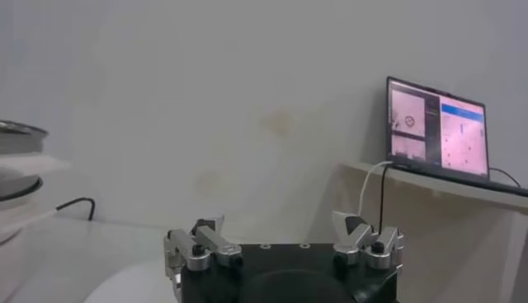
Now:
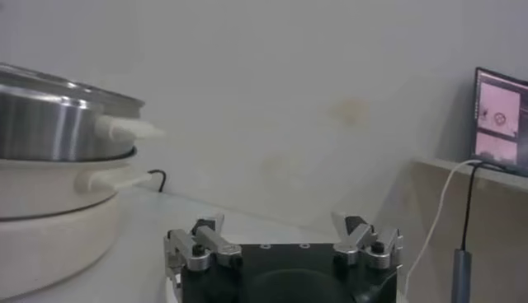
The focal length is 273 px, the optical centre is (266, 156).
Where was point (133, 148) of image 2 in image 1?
[37, 182]
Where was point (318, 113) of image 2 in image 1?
[249, 126]
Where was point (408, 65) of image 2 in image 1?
[329, 77]
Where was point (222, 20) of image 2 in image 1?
[144, 40]
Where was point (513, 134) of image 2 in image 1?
[421, 134]
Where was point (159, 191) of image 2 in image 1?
[89, 219]
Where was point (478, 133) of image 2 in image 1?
[393, 136]
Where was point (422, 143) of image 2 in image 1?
[348, 148]
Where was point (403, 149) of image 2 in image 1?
[332, 155]
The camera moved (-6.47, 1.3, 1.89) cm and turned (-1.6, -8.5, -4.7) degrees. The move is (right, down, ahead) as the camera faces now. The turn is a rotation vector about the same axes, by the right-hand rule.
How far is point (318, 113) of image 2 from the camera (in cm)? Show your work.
In image 1: (249, 126)
Lens distortion: small
With the camera's turn undone = (249, 126) rotated by (1.6, 8.5, 4.7) degrees = (292, 119)
Shift in x = 292 - 318 = -26 px
Pixels from centre = 292 - 266 = 26 px
Depth = (focal length × move right - pixels from centre × move ahead) / shift = (273 × (-6.47) - 26 × 1.89) / (-26) = (-1766.31 - 49.14) / (-26) = -1815.45 / (-26) = 69.8 cm
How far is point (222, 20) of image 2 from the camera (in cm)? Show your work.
In image 1: (144, 40)
Lens distortion: small
With the camera's turn undone = (144, 40) rotated by (1.6, 8.5, 4.7) degrees = (198, 29)
Shift in x = 198 - 222 = -24 px
Pixels from centre = 198 - 266 = -68 px
Depth = (focal length × move right - pixels from centre × move ahead) / shift = (273 × (-6.47) - (-68) × 1.89) / (-24) = (-1766.31 - (-128.52)) / (-24) = -1637.79 / (-24) = 68.2 cm
